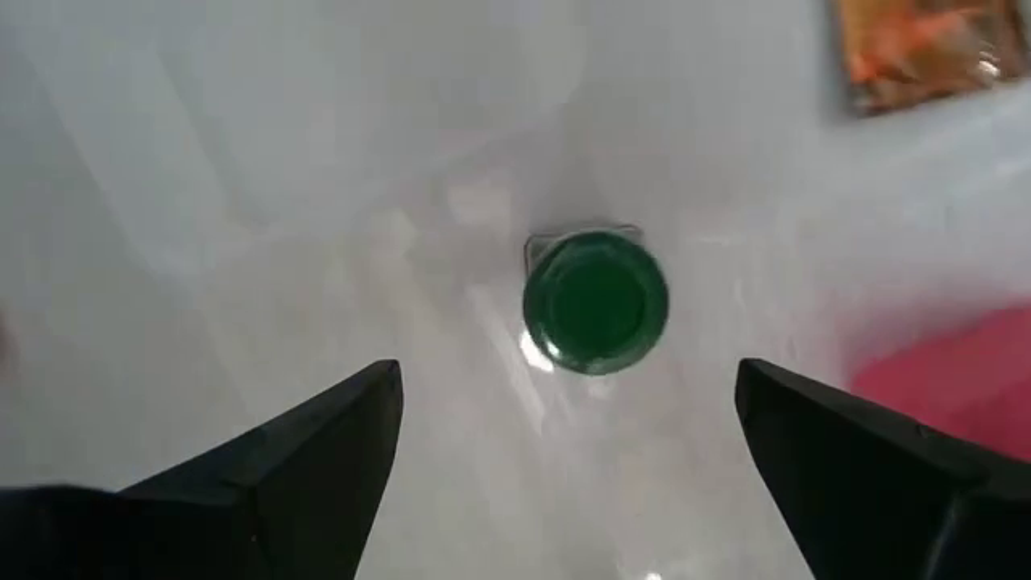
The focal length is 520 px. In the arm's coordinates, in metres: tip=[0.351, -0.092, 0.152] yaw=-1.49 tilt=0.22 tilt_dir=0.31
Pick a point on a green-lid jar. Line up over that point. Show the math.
Green-lid jar: at (595, 302)
Going straight down, the gripper lands at: (569, 336)
Gap right in the image ~ 0.007 m
Gap up in the image ~ 0.009 m
Image right, in the arm's axes = (cos(yaw), sin(yaw)) = (cos(-1.49), sin(-1.49)) = (0.081, -0.997)
Image up, in the arm's axes = (-sin(yaw), cos(yaw)) = (0.997, 0.081)
Move = gap right * image right + gap up * image up = 0.007 * (0.081, -0.997) + 0.009 * (0.997, 0.081) = (0.010, -0.006) m
New position = tip + move = (0.351, -0.092) + (0.010, -0.006) = (0.361, -0.098) m
Distance to move = sqrt(0.010**2 + (-0.006)**2) = 0.012 m
Lined up before the move (within 0.02 m)? 0.012 < 0.02, so yes
